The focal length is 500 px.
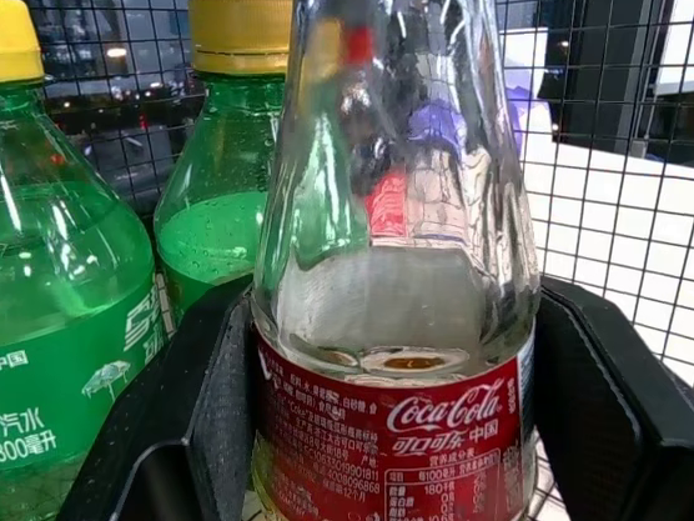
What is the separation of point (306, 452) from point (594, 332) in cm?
4.5

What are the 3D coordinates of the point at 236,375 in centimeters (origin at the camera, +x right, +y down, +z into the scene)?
(-1.7, 1.8, 7.7)

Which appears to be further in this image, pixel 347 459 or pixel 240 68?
pixel 240 68

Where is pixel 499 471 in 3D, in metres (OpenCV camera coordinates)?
(0.023, 0.032, 0.074)

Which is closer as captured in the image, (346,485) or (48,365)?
(346,485)

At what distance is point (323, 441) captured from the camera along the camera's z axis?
0.231 ft

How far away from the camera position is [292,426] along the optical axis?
0.241 ft

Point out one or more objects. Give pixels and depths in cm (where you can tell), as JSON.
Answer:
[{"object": "green bottles", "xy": [33, 330], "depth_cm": 10.2}, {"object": "glass bottle", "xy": [395, 330]}]

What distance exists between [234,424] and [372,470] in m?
0.022

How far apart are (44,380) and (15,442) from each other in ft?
0.056

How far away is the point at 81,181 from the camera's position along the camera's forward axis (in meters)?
0.121

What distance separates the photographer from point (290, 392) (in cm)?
7.2

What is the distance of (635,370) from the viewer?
0.063 metres

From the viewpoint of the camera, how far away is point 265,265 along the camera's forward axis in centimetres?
7.8

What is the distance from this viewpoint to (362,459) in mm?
68

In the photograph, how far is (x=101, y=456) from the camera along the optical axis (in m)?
0.059

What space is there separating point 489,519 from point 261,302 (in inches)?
1.89

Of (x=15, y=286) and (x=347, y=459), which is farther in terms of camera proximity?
(x=15, y=286)
